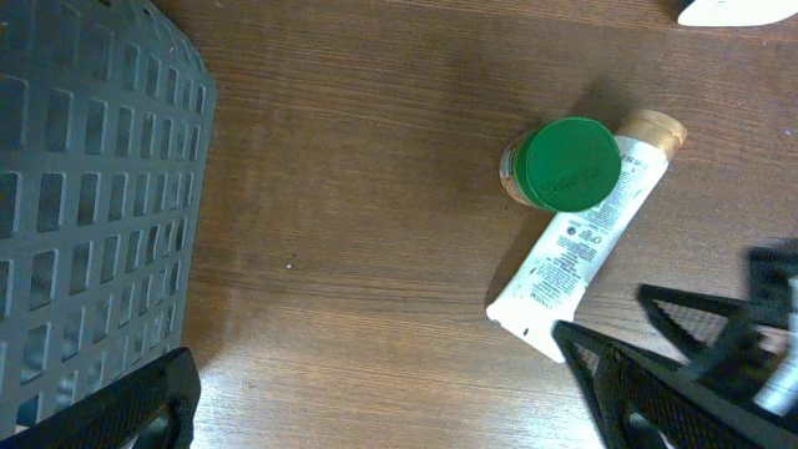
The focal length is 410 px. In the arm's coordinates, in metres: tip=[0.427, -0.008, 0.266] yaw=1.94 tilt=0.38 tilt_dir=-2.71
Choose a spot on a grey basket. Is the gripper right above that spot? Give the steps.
Grey basket: at (109, 89)
Going straight down, the gripper lands at: (407, 239)
Gap right in the picture ≈ -0.156 m
Gap up in the picture ≈ 0.094 m
Picture right, in the arm's axes = (cos(yaw), sin(yaw)) = (cos(1.94), sin(1.94)) = (-0.361, 0.933)
Picture up, in the arm's axes = (-sin(yaw), cos(yaw)) = (-0.933, -0.361)
Move = gap right · picture right + gap up · picture up = -0.156 · (-0.361, 0.933) + 0.094 · (-0.933, -0.361) = (-0.031, -0.179) m
Target = tip + move = (0.427, -0.008) + (-0.031, -0.179) = (0.396, -0.187) m
Distance to move = √((-0.031)² + (-0.179)²) = 0.182 m
Lined up (within 0.02 m)? 0.182 ≥ 0.02, so no
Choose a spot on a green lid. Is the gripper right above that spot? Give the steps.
Green lid: at (569, 156)
Going straight down, the gripper lands at: (407, 239)
Gap right in the picture ≈ 0.110 m
Gap up in the picture ≈ 0.068 m
Picture right, in the arm's axes = (cos(yaw), sin(yaw)) = (cos(1.94), sin(1.94)) = (-0.361, 0.933)
Picture up, in the arm's axes = (-sin(yaw), cos(yaw)) = (-0.933, -0.361)
Move = gap right · picture right + gap up · picture up = 0.110 · (-0.361, 0.933) + 0.068 · (-0.933, -0.361) = (-0.103, 0.078) m
Target = tip + move = (0.427, -0.008) + (-0.103, 0.078) = (0.324, 0.070) m
Distance to move = √((-0.103)² + 0.078²) = 0.129 m
Lined up (within 0.02 m)? 0.129 ≥ 0.02, so no
